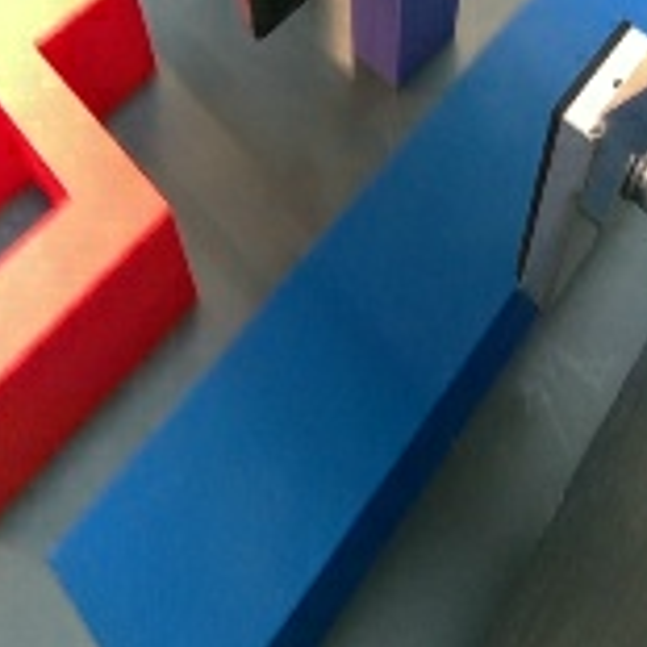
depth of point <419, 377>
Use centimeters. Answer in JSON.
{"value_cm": 12.6}
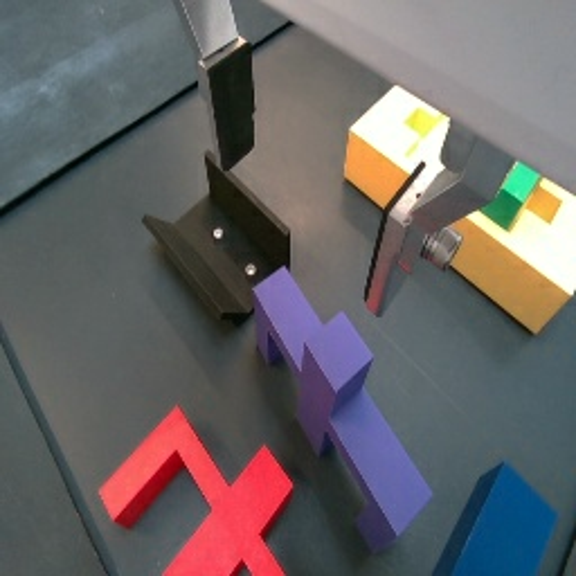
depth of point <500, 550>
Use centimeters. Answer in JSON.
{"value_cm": 22.0}
